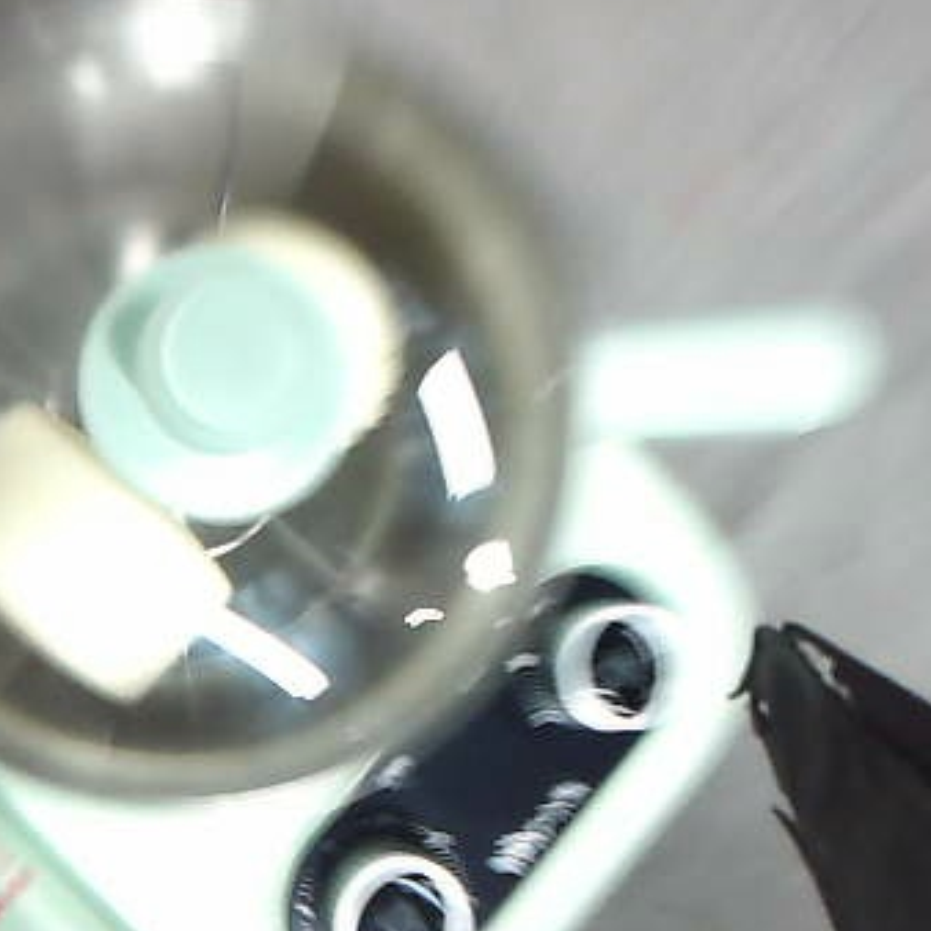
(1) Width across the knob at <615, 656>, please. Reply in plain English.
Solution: I'd estimate 33 mm.
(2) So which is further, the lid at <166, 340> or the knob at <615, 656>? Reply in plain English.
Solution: The knob sits farther back.
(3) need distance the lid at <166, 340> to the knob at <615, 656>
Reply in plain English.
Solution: Roughly 176 mm in a straight line.
